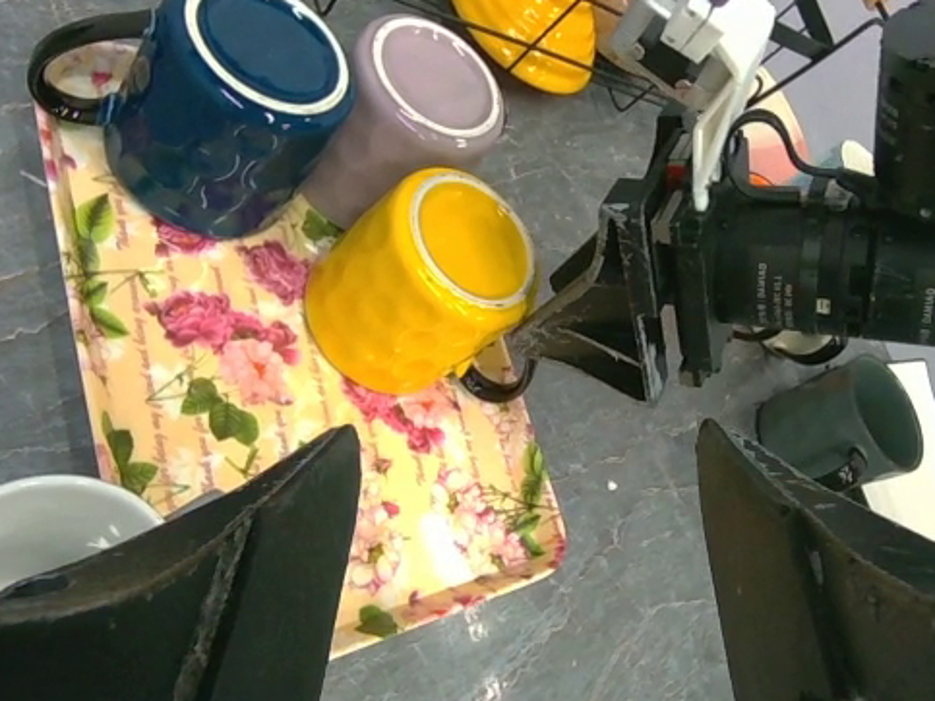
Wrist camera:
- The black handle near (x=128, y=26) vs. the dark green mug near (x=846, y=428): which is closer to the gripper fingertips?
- the black handle
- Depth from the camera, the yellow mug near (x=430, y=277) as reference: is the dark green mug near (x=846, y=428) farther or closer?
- farther
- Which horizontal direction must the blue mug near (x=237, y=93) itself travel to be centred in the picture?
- right
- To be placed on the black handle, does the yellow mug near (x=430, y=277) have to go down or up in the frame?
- up
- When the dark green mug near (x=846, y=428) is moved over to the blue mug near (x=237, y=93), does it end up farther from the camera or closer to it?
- closer
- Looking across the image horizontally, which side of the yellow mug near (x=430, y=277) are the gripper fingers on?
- right
